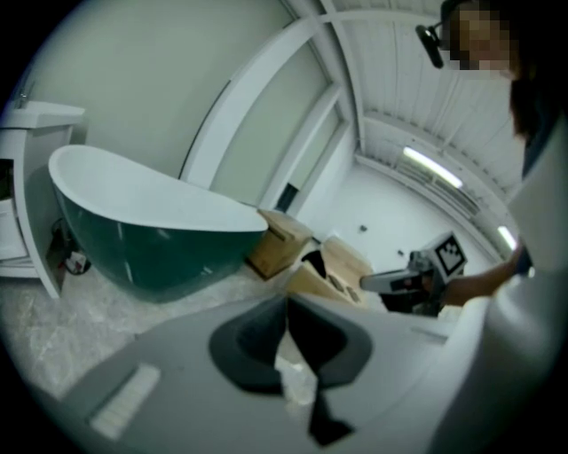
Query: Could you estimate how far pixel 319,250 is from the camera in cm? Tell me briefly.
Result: Judging by eye, pixel 319,250 is 115.8 centimeters from the camera.
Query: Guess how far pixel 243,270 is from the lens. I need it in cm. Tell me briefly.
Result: Measured from the camera, pixel 243,270 is 117.9 centimeters away.
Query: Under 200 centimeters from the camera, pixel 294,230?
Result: yes
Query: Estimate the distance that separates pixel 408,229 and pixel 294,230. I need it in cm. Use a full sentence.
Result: The vector from pixel 408,229 to pixel 294,230 has a length of 315.1 centimeters.
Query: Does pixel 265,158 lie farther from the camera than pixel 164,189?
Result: yes
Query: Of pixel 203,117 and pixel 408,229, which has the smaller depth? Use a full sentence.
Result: Looking at pixel 203,117 and pixel 408,229, what sits nearer the lens is pixel 203,117.
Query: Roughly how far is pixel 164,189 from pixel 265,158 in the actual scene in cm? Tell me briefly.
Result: Pixel 164,189 and pixel 265,158 are 106.0 centimeters apart.
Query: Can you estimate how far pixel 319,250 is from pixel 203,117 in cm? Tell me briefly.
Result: Going straight from pixel 203,117 to pixel 319,250 covers 145.0 centimeters.
